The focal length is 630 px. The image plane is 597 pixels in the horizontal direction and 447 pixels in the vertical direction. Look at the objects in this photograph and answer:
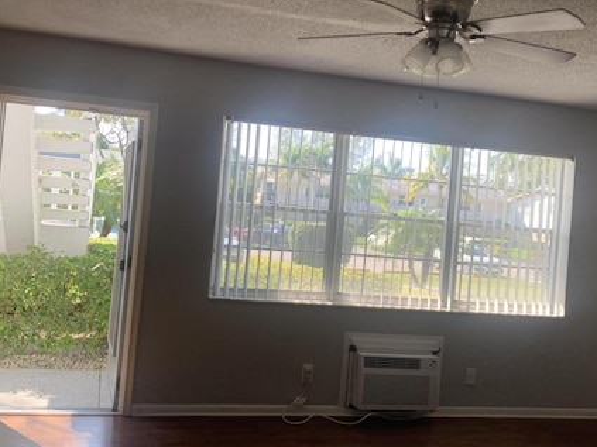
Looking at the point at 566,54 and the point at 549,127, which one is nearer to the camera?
the point at 566,54

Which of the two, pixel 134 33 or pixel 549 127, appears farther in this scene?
pixel 549 127

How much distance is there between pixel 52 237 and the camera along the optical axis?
612cm

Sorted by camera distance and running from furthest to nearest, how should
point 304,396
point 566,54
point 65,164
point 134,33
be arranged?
1. point 65,164
2. point 304,396
3. point 134,33
4. point 566,54

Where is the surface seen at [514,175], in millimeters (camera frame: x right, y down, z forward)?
(1598, -359, 4718)

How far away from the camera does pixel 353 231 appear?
4372 millimetres

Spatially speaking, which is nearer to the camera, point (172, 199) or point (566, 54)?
point (566, 54)

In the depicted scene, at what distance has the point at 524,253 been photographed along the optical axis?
478cm

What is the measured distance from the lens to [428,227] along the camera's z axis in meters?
4.52

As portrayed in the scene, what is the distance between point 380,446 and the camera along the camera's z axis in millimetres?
3887

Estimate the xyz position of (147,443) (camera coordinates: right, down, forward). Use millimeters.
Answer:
(-853, 1239, 3545)

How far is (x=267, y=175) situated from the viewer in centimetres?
417

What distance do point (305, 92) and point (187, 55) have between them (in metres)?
0.83

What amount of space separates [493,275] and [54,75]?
333 cm

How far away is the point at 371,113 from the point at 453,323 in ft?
5.30

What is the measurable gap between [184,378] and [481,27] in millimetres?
2783

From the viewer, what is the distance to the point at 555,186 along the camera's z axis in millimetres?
4847

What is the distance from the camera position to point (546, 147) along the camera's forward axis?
4760 millimetres

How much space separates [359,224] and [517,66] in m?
1.43

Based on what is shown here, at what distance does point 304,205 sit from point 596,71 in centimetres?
195

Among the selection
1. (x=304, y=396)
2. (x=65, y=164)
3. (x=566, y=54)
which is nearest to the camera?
(x=566, y=54)

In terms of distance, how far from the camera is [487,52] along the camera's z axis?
3492mm

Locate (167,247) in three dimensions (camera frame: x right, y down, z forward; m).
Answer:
(-0.84, 0.15, 3.99)
